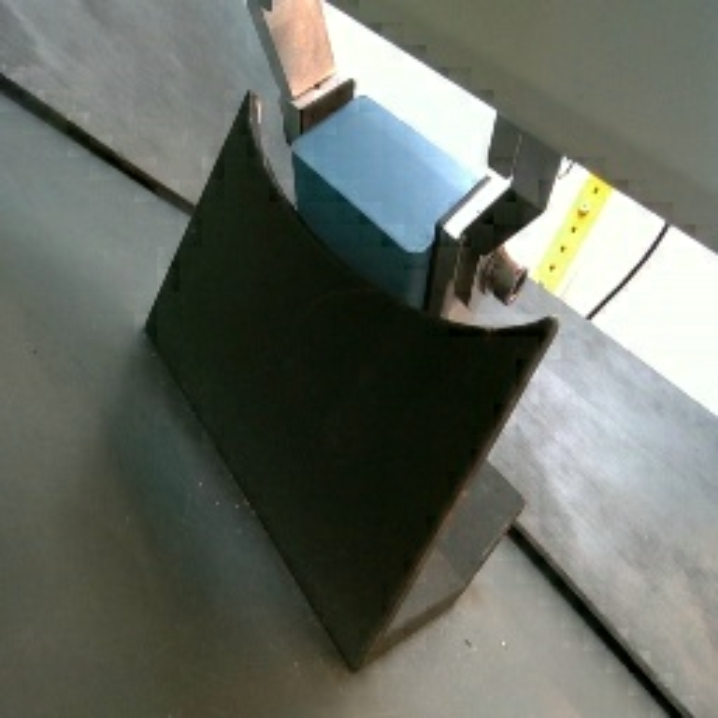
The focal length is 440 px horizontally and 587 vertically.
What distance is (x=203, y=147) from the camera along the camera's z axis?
39.7 cm

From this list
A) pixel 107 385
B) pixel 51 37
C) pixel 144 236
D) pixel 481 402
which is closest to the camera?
pixel 481 402

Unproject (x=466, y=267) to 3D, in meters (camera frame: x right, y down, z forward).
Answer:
(0.028, -0.017, 0.107)

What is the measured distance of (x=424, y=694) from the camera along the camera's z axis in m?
0.112

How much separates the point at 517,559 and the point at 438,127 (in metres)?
0.526

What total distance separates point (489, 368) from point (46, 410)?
9.9 centimetres

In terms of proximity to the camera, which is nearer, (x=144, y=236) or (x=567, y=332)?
(x=144, y=236)

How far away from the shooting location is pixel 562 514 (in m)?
0.301

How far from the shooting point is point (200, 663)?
7.8cm

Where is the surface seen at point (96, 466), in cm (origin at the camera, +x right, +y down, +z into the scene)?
(-5.5, 1.7, 9.5)

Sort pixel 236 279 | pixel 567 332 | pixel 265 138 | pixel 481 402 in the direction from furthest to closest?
pixel 265 138 > pixel 567 332 > pixel 236 279 > pixel 481 402

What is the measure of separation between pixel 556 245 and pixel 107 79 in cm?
45.4

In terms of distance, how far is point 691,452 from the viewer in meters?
0.334

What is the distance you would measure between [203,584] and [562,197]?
1.943ft

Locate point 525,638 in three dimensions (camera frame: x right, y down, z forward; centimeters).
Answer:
(7.4, 8.8, 18.5)

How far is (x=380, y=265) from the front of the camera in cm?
12.0

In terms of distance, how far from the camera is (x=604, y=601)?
27.0 cm

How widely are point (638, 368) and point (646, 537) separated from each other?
13.4 cm

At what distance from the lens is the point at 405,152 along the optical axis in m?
0.128

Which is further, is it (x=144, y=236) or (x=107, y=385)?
(x=144, y=236)

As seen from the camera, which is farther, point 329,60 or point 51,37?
point 51,37

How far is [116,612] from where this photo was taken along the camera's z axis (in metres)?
0.073

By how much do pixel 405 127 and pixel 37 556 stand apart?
120 millimetres
